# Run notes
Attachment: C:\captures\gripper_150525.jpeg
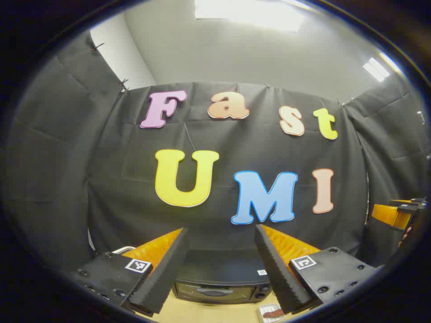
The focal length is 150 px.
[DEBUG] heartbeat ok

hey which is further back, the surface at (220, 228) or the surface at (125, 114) surface at (125, 114)
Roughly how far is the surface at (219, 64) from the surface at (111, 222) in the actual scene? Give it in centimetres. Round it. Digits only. 236
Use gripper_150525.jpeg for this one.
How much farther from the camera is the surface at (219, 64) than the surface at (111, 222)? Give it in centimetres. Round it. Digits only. 101
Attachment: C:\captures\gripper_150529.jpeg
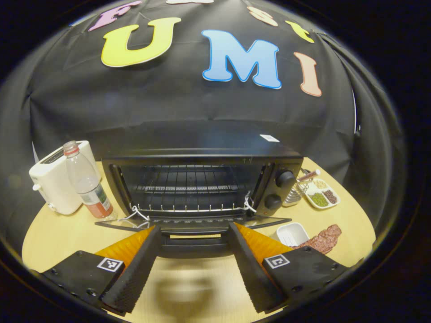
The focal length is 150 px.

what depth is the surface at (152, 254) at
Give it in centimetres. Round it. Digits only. 9
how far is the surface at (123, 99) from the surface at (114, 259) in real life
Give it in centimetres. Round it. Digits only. 54
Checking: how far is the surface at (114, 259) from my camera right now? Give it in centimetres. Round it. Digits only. 5
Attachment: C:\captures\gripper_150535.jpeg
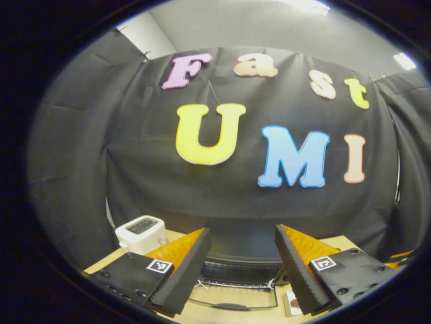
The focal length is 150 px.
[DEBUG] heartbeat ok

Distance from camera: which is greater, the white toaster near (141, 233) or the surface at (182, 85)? surface at (182, 85)
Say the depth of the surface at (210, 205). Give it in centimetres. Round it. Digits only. 64
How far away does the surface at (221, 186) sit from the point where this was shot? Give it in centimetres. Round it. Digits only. 63
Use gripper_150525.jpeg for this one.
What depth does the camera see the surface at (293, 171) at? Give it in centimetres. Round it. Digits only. 70
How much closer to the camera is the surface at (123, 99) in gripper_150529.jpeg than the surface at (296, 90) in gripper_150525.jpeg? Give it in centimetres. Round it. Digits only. 49
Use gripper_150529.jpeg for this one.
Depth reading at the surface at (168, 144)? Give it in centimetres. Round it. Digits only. 23
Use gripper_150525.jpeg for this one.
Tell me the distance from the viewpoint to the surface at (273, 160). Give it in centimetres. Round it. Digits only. 72
